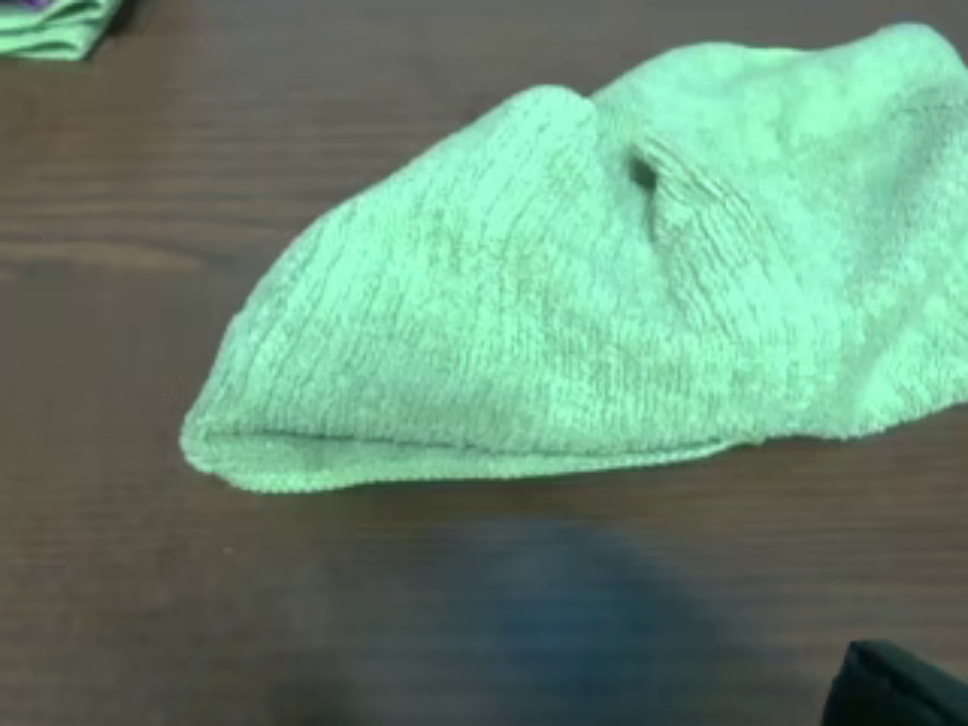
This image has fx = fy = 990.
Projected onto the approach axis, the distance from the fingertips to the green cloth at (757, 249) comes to 18 centimetres.
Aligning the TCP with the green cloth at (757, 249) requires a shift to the right.
